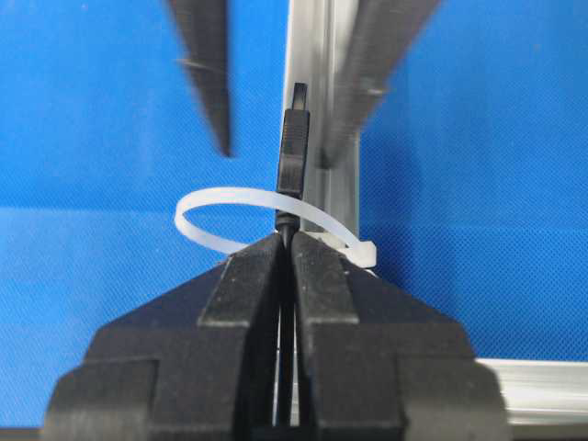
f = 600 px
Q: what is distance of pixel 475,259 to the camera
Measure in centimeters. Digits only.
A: 23.3
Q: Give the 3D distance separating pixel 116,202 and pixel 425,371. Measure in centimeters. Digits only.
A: 20.3
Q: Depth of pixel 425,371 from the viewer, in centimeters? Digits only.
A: 7.1
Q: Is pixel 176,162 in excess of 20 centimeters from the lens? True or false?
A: True.
